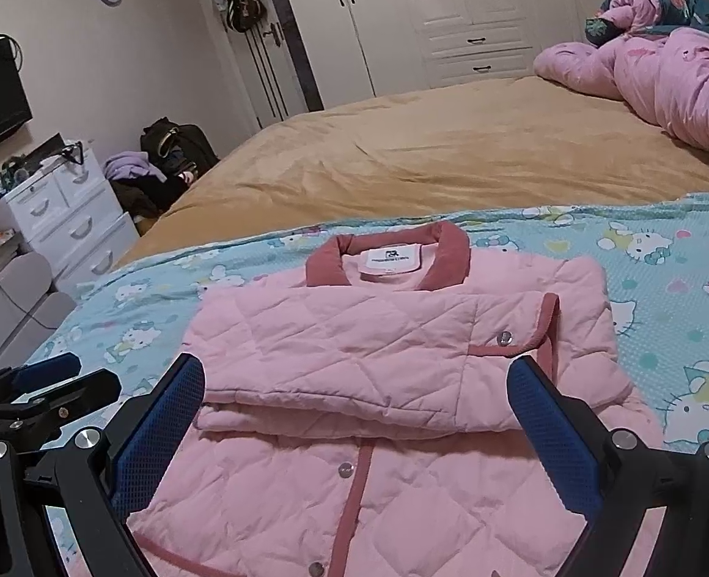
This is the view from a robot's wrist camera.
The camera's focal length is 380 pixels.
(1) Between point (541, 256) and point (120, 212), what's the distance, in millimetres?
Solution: 1806 millimetres
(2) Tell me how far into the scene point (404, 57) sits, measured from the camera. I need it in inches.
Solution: 87.2 inches
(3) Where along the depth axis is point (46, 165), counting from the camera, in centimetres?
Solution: 114.5 centimetres
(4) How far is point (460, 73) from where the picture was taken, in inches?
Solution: 87.3 inches
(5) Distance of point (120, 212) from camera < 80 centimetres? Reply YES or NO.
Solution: NO
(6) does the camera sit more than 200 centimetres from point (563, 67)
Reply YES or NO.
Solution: NO
